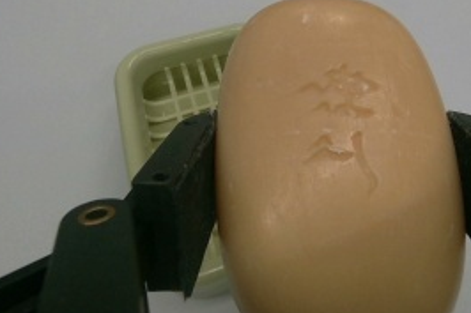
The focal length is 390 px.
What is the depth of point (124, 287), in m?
0.051
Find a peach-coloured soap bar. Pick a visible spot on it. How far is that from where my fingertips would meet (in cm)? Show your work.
Where the fingertips would meet: pixel (325, 142), depth ≈ 11.4 cm
Peach-coloured soap bar: pixel (340, 193), depth ≈ 7.3 cm
Forward = object depth − fingertip depth = 7.3 − 11.4 = -4.1 cm
Right of the fingertips ≈ 0.0 cm
Down from the fingertips ≈ 0.7 cm
Total distance = √(forward² + right² + down²) = √((-4.1)² + 0.0² + 0.7²) = 4.2 cm
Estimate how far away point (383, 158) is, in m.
0.076
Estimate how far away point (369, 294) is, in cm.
7.0
